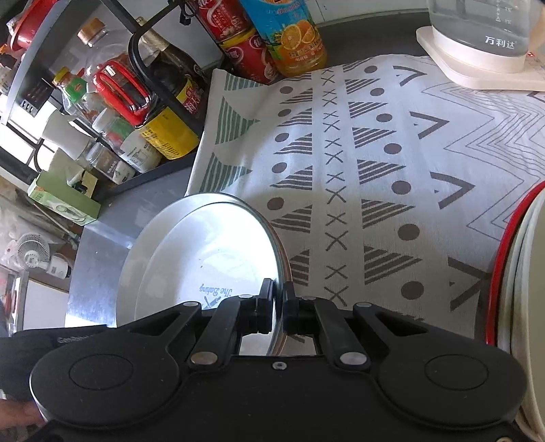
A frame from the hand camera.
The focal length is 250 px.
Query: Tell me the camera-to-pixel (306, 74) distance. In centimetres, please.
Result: Close to 31.6 cm.
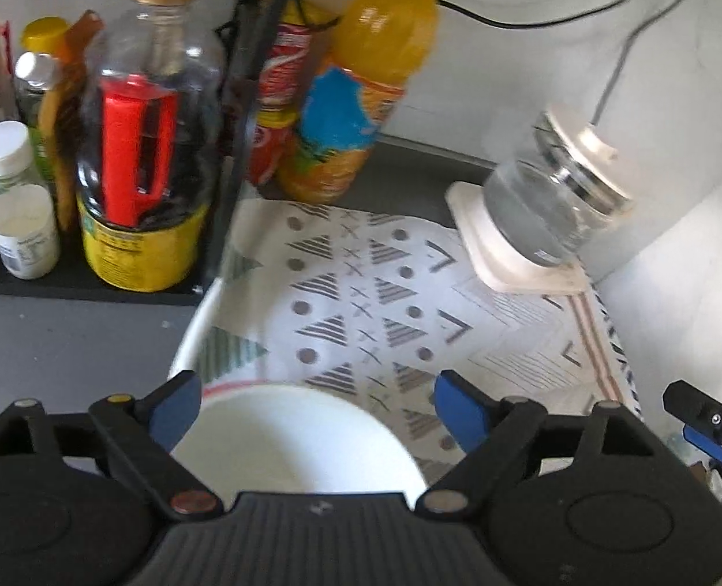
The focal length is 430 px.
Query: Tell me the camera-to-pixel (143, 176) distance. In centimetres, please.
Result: Close to 22.2 cm.
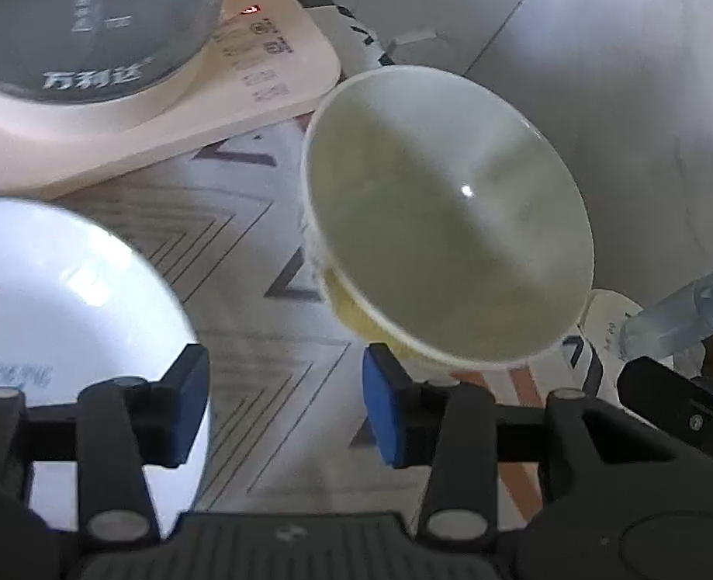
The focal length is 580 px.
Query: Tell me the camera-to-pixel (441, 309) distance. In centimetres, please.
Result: Close to 29.0 cm.
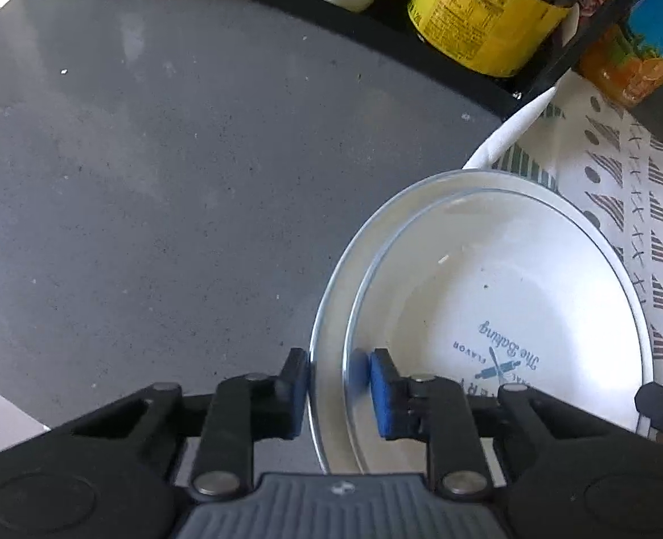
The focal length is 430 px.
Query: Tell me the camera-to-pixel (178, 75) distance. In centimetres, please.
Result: Close to 23.5 cm.
